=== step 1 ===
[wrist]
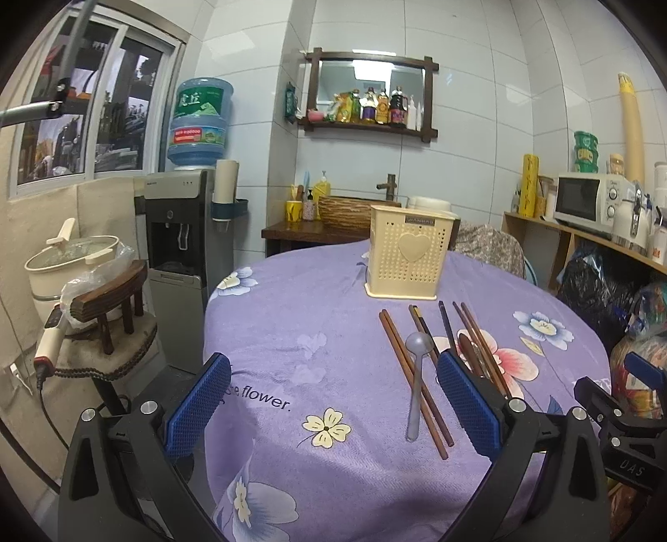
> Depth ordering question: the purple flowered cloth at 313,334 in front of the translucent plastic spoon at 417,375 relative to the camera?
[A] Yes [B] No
B
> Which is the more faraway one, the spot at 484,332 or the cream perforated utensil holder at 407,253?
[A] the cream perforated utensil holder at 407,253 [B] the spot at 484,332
A
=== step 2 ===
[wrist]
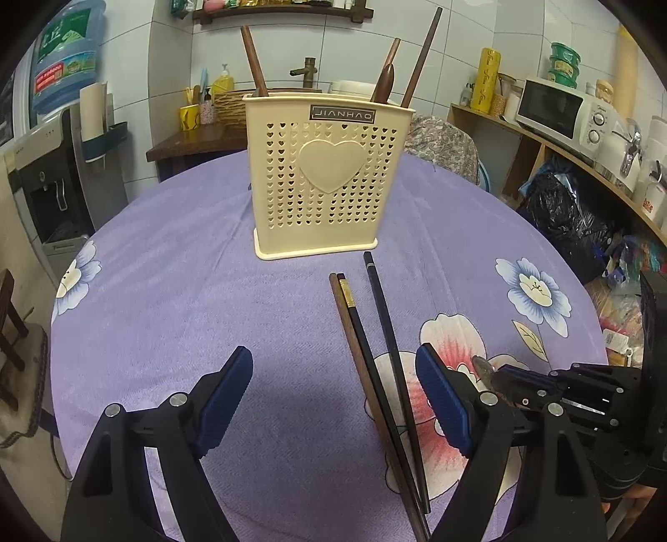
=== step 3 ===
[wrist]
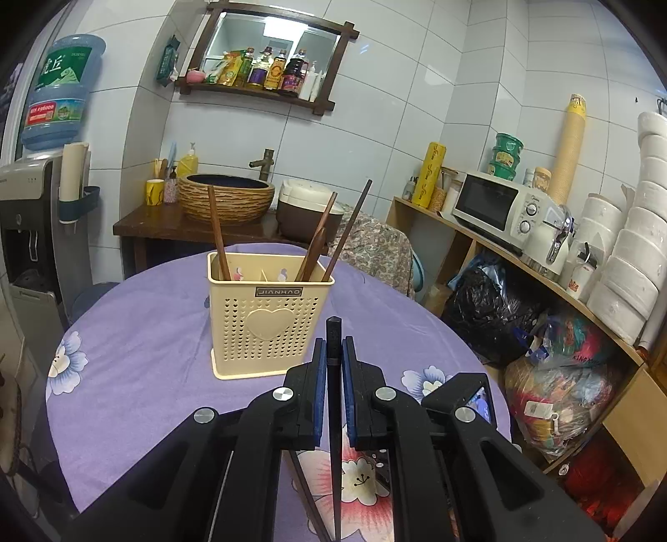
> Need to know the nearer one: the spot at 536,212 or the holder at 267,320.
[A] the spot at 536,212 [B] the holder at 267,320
B
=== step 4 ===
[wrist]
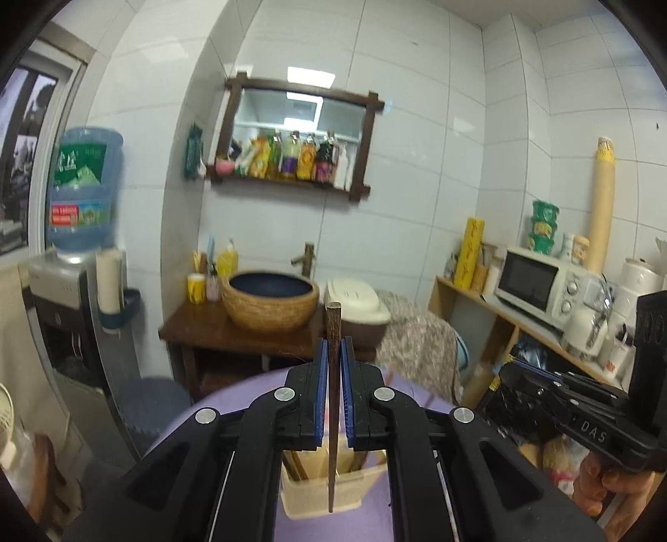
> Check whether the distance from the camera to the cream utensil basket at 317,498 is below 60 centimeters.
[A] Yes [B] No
A
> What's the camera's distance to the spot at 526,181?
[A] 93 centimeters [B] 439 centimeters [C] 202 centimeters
A
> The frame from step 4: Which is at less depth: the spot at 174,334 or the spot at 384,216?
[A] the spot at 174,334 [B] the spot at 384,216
A
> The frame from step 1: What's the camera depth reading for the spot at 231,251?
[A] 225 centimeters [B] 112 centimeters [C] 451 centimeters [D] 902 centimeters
B
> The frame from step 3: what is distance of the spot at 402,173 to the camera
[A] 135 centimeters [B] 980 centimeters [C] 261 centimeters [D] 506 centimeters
A
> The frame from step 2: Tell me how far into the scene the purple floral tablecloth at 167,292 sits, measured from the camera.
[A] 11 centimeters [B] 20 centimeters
B
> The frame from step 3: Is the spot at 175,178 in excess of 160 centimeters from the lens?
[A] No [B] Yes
A
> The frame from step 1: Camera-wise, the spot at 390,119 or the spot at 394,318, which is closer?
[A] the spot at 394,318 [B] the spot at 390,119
A
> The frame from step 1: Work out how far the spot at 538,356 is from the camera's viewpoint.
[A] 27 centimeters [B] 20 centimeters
A
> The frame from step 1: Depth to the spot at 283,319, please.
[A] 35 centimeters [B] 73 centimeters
A
